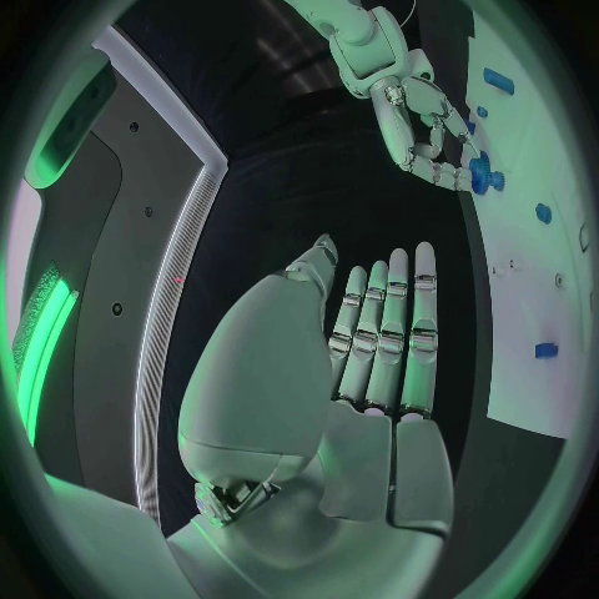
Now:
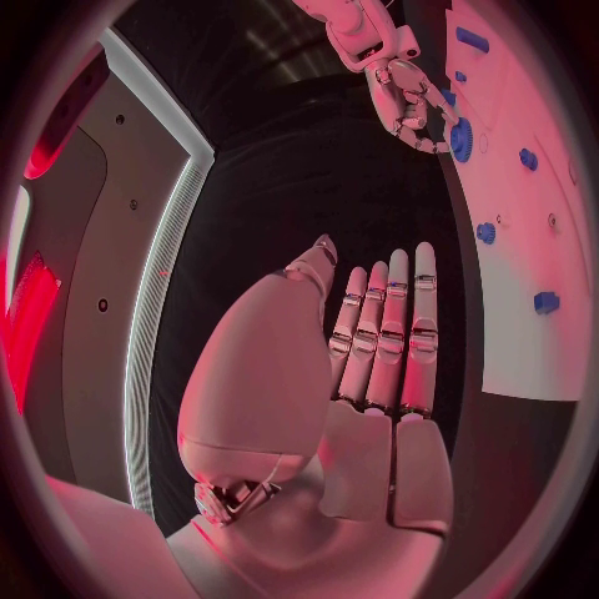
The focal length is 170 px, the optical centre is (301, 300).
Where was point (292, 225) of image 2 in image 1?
[307, 238]
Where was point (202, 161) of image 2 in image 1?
[216, 170]
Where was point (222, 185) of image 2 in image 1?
[236, 194]
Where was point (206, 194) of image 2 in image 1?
[220, 202]
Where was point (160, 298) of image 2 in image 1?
[174, 304]
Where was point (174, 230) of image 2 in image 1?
[188, 237]
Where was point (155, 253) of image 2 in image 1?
[169, 260]
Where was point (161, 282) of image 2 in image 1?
[175, 288]
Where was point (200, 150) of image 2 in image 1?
[213, 158]
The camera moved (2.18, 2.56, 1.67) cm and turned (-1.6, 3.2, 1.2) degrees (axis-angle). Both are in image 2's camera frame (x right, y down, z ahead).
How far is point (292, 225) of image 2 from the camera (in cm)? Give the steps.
Match in image 1: (307, 238)
Lens distortion: too large to triangulate
Depth by eye ≈ 77.7 cm
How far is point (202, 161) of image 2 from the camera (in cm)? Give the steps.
Match in image 1: (216, 170)
Lens distortion: too large to triangulate
Depth by eye ≈ 121.8 cm
